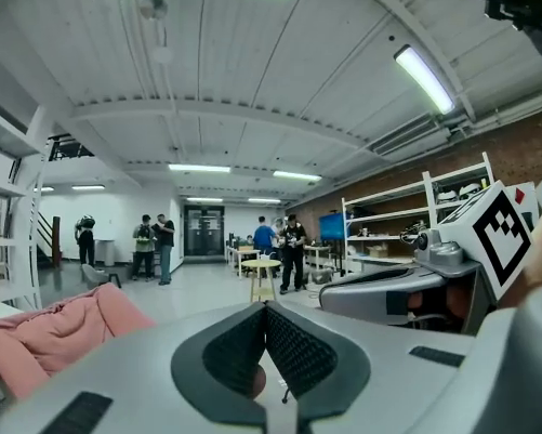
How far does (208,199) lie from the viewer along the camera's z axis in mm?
5327

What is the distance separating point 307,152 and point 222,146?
179.9 centimetres

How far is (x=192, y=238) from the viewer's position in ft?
17.911

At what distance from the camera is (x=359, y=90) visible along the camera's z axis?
1710mm

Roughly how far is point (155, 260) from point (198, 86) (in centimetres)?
413.0

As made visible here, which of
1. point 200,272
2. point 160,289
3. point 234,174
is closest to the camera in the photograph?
point 160,289

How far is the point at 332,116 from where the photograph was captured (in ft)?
7.460

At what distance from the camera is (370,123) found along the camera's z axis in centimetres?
236.3

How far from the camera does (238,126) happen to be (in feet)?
8.135

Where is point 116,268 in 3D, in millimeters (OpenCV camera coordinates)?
(-3772, 1268, 2957)

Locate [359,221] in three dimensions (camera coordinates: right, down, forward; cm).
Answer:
(202.8, 9.5, 350.2)

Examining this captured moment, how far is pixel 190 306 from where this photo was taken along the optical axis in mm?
2254

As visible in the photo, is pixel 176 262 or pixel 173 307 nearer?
pixel 173 307

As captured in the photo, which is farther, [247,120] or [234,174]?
[234,174]

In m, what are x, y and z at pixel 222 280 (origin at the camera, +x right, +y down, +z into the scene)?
(-1.227, 1.623, 3.878)

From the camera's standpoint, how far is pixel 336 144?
10.117ft

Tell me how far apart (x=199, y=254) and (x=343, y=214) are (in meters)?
4.874

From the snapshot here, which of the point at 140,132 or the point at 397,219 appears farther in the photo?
the point at 397,219

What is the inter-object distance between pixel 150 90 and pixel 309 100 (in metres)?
2.111

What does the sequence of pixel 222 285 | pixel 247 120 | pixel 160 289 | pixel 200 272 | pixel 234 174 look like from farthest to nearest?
pixel 200 272 → pixel 234 174 → pixel 222 285 → pixel 160 289 → pixel 247 120

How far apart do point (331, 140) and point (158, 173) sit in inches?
168.68

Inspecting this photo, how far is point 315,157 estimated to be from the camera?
365.3 cm

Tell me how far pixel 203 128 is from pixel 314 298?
3488 millimetres
